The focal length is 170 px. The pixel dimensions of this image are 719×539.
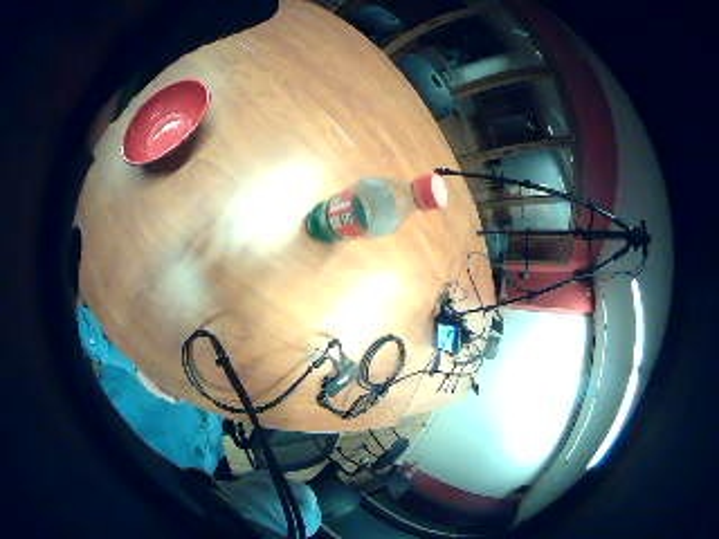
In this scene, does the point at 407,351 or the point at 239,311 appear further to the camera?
the point at 407,351

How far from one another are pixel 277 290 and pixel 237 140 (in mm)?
249

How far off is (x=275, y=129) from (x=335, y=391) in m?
0.512

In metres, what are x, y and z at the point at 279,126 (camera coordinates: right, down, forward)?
(-0.150, -0.234, 0.227)

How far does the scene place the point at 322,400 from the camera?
0.270 metres

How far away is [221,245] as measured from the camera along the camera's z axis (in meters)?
0.187

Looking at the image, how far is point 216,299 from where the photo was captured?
18.0 centimetres

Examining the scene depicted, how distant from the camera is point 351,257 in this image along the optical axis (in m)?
0.325

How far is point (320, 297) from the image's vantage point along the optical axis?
0.931ft

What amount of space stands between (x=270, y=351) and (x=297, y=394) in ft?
0.358

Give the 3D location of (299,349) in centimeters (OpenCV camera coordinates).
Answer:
(-10.9, 15.1, 25.4)

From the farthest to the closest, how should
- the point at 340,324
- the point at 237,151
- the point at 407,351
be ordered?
the point at 407,351
the point at 340,324
the point at 237,151

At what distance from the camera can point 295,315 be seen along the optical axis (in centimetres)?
25.5

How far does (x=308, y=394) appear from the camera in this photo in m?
0.259

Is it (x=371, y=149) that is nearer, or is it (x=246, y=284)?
(x=246, y=284)

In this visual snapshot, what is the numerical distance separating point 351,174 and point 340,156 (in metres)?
0.044

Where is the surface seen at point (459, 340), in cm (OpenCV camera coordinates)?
(31.7, 27.1, 48.8)

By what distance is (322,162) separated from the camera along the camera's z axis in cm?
28.2

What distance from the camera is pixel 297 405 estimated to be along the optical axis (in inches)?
9.50

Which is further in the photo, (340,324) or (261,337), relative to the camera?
(340,324)

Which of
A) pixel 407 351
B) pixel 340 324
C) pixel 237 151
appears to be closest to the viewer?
pixel 237 151

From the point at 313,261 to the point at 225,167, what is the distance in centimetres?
20.8

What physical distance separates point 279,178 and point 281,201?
3.9cm
